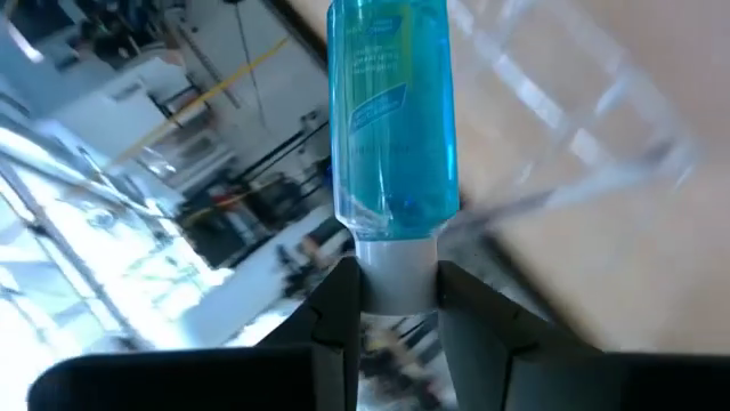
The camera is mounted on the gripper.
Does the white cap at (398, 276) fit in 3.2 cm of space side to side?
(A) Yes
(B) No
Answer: A
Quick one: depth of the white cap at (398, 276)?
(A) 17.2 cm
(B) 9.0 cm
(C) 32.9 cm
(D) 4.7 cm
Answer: B
